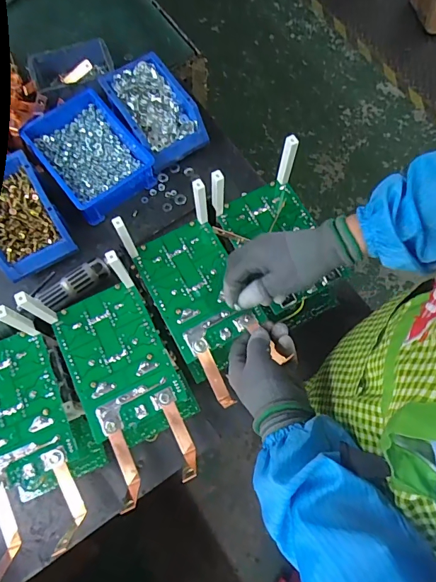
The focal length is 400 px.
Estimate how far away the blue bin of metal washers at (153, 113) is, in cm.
69.7
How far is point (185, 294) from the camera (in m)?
0.425
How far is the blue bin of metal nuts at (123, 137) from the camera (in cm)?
69.0
